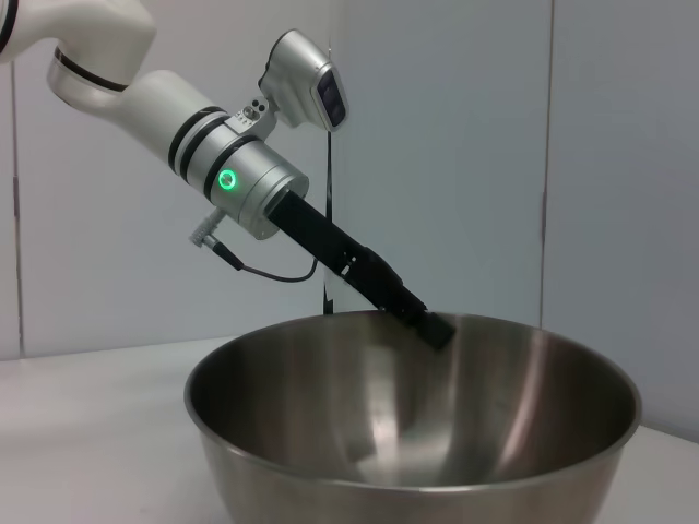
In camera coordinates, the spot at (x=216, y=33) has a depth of 86.1 cm.
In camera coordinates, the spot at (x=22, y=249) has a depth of 82.0 cm.
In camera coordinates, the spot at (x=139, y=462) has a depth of 51.8 cm.
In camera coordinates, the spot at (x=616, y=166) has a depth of 61.0 cm.
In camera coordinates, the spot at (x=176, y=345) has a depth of 88.5 cm.
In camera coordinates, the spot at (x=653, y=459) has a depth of 51.6 cm.
